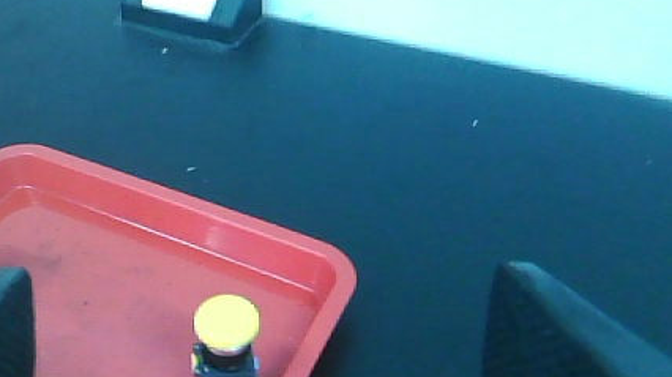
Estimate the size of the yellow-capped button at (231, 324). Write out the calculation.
Physical size ≈ 3.8 cm
Edges: (194, 324), (259, 324)
Size in the image = 259 - 194 = 65 px
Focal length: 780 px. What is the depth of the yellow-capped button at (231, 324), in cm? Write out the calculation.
Depth = focal length * physical size / size in the image = 780 * 3.8 / 65 = 45.6 cm
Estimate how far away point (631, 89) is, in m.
0.82
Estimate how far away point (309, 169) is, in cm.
70.5
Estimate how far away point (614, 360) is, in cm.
8.9
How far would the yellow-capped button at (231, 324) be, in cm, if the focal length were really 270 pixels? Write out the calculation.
Depth = focal length * physical size / size in the image = 270 * 3.8 / 65 = 15.8 cm
